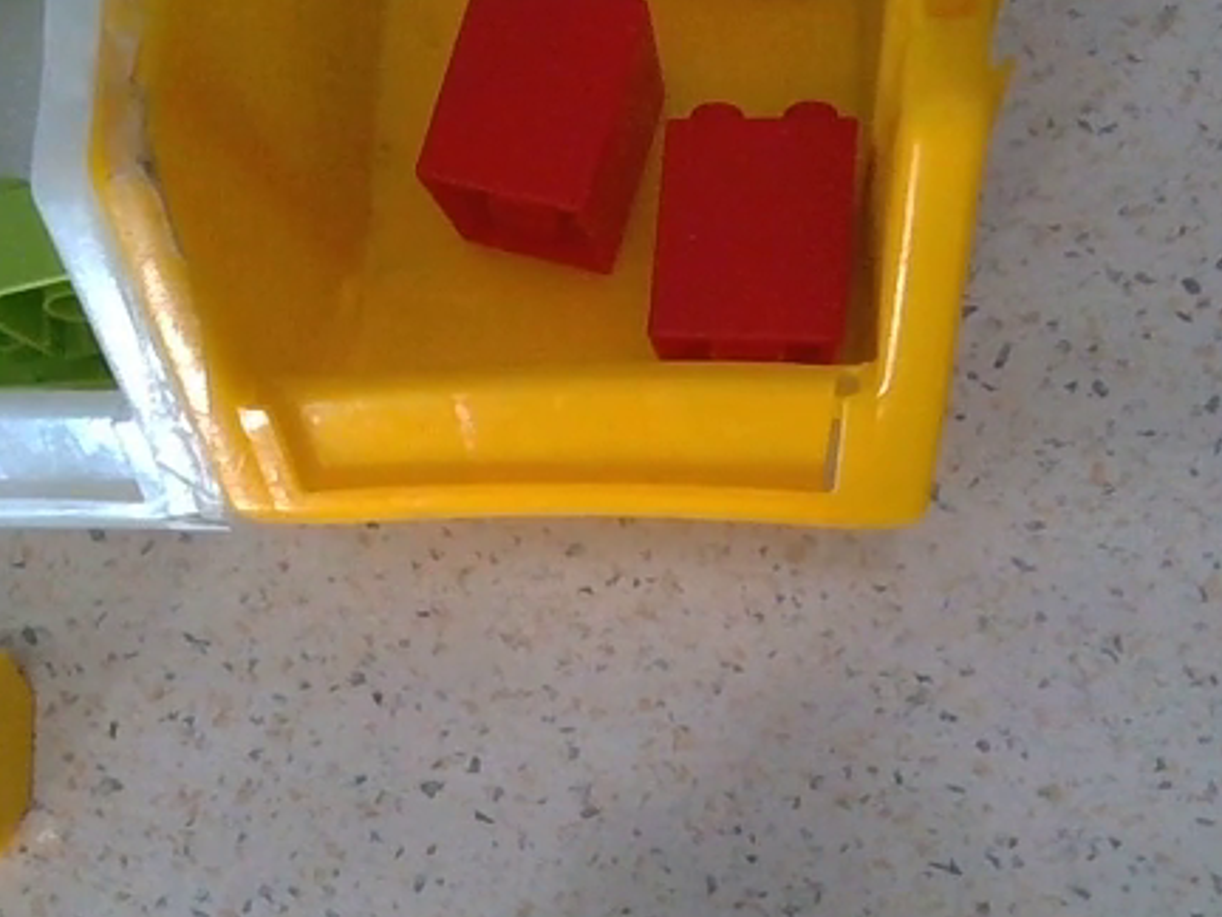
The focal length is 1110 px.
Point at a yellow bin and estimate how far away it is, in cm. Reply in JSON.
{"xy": [533, 411], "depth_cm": 17.7}
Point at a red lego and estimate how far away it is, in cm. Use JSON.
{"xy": [547, 117], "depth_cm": 18.9}
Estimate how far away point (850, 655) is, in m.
0.204
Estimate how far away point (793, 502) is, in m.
0.177
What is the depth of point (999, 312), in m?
0.206
